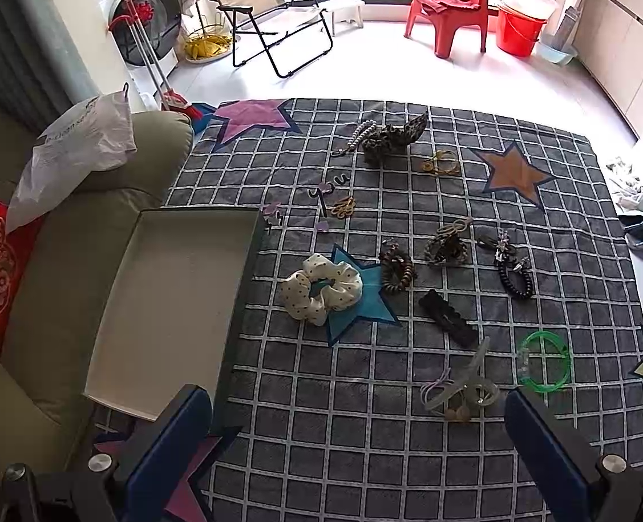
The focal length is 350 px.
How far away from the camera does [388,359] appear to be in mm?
386

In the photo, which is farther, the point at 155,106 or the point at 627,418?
the point at 155,106

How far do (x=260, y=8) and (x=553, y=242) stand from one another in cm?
197.4

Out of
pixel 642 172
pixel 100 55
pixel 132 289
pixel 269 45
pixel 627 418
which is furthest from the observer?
pixel 269 45

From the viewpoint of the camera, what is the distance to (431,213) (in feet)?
1.57

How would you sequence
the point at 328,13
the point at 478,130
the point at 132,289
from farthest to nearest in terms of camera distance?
the point at 328,13 > the point at 478,130 > the point at 132,289

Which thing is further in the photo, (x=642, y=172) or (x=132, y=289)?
(x=642, y=172)

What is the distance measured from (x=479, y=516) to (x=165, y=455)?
0.37m

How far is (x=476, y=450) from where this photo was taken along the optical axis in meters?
0.32

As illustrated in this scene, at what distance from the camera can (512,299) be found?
40.2cm

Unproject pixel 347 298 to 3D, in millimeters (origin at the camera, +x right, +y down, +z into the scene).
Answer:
(30, 43, 405)

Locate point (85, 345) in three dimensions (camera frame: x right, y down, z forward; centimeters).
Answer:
(-47.9, 15.7, 58.0)

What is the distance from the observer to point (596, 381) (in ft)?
1.08

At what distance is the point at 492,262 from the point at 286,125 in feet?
1.40

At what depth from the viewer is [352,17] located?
6.398ft

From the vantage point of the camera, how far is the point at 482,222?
0.46 m

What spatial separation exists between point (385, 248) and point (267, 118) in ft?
1.19

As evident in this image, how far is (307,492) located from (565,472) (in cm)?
33.6

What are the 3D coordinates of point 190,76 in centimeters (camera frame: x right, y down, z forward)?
(-83.2, -115.3, 187.5)

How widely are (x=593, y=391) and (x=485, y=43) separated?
2.32m

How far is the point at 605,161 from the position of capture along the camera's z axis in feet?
4.07

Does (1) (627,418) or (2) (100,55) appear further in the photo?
(2) (100,55)

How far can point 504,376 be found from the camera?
1.173 ft
